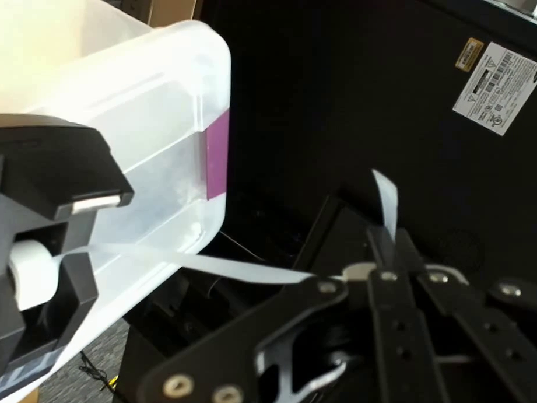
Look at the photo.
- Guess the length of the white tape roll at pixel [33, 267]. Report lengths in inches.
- 1.4 in
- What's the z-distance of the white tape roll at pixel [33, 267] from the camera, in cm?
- 22.1 cm
